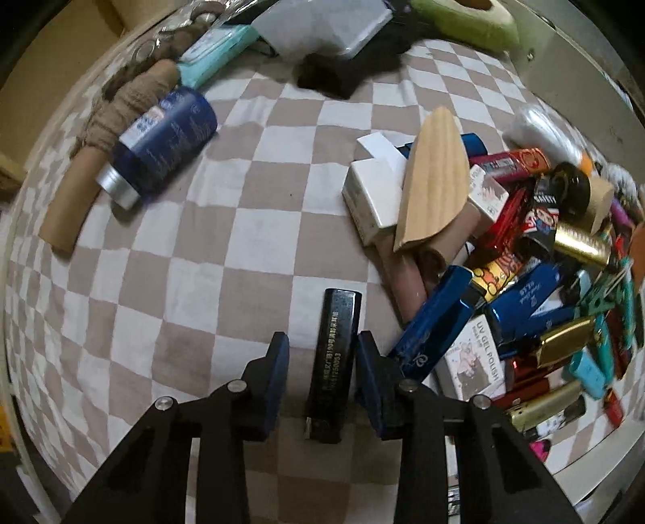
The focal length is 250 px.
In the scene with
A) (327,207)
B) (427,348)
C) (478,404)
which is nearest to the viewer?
(478,404)

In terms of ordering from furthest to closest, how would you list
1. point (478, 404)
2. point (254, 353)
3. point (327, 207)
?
point (327, 207) > point (254, 353) > point (478, 404)

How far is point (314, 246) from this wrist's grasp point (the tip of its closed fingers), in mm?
51

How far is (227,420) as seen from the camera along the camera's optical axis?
0.191 ft

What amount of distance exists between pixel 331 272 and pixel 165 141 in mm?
133

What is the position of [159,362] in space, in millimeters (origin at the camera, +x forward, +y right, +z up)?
(113, -92, -49)

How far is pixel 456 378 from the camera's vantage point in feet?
0.322

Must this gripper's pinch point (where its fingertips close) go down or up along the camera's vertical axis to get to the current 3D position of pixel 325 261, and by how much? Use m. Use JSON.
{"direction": "up", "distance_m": 0.042}

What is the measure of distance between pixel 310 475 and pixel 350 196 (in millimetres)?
153

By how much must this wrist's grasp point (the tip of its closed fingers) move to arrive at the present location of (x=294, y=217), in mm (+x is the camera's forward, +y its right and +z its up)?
(6, -15, 68)

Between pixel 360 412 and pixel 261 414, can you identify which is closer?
pixel 261 414

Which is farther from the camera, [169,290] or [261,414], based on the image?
[169,290]

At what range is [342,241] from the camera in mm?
133

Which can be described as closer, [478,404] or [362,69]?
[478,404]

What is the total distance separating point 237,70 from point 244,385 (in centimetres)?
27.9

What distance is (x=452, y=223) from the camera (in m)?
0.108

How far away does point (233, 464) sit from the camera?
0.044 meters

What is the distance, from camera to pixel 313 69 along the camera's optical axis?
15.3cm

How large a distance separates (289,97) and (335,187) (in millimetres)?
104

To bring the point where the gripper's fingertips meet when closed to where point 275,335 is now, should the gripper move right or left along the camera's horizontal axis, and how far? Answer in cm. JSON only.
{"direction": "left", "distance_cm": 2.0}

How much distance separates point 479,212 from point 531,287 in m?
0.053

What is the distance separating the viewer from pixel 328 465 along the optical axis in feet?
0.335

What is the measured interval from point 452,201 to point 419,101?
0.132 meters

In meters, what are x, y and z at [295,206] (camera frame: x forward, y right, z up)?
(0.139, -0.014, 0.041)

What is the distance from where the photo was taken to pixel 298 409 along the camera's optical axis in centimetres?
11.1

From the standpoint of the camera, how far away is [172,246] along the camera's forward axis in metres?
0.131

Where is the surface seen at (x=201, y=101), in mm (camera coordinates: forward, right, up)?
(121, -79, 116)
